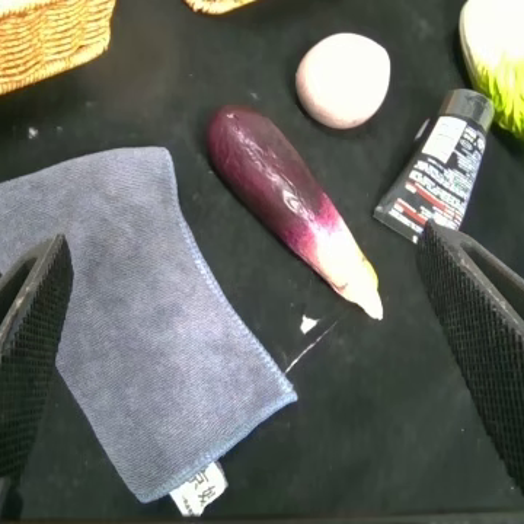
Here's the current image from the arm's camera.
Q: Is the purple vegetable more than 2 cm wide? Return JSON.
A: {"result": true}
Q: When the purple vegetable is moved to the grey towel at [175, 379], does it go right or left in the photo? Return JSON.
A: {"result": "left"}
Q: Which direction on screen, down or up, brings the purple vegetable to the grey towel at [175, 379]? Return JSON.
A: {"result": "down"}
